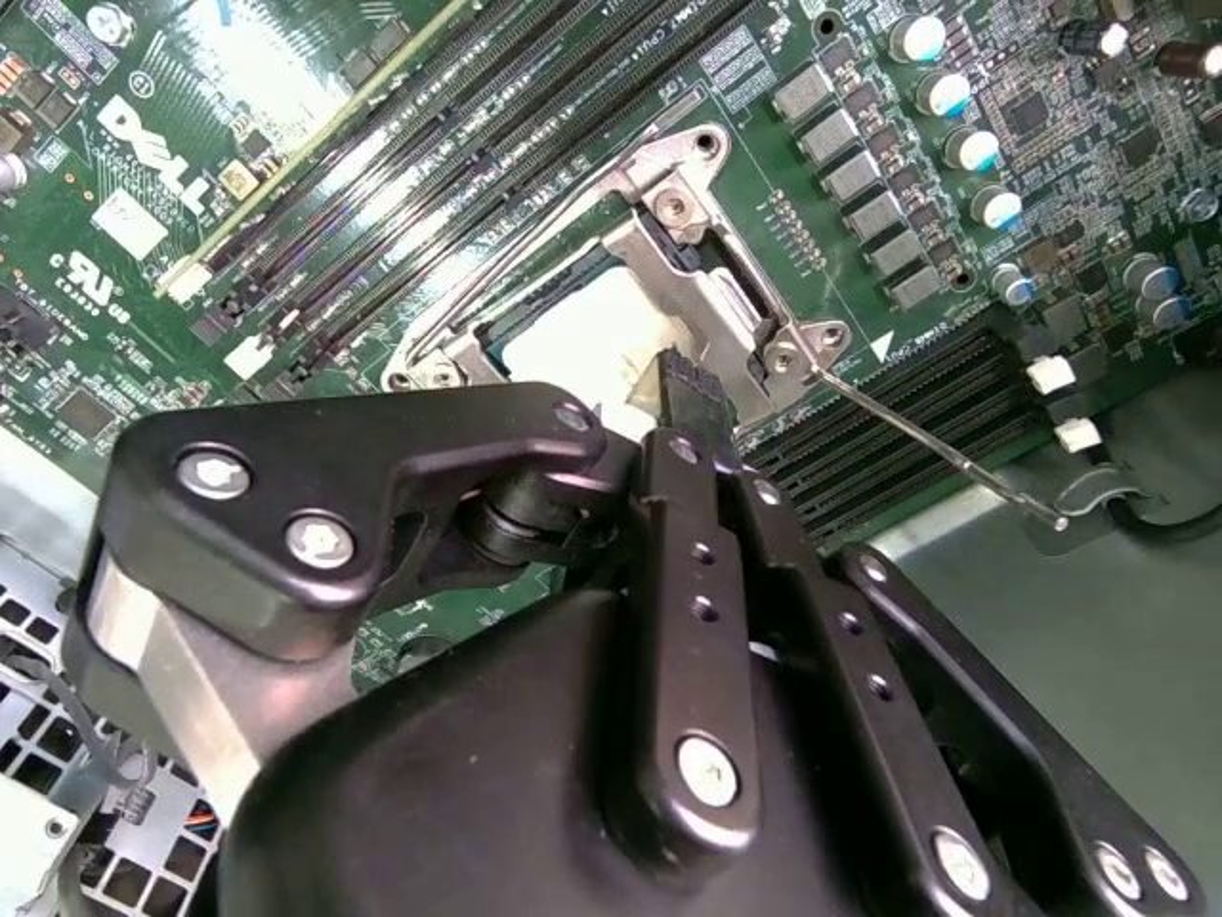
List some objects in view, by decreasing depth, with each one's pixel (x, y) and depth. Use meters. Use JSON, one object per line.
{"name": "black RAM slot", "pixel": [844, 467], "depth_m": 0.203}
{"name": "black cable", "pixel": [1119, 509], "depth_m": 0.180}
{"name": "silver cylindrical capacitor", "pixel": [1171, 312], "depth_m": 0.173}
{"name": "silver cylindrical capacitor", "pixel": [1012, 287], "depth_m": 0.170}
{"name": "silver cylindrical capacitor", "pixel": [1146, 274], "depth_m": 0.170}
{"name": "green motherboard", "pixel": [203, 203], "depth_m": 0.169}
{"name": "silver cylindrical capacitor", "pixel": [995, 207], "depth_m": 0.161}
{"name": "black RAM slot", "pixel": [590, 119], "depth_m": 0.158}
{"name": "black RAM slot", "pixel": [442, 113], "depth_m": 0.156}
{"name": "silver cylindrical capacitor", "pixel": [969, 148], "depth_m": 0.154}
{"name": "silver cylindrical capacitor", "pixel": [940, 92], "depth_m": 0.149}
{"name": "silver cylindrical capacitor", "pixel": [1077, 37], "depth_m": 0.146}
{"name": "silver cylindrical capacitor", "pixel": [915, 39], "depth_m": 0.144}

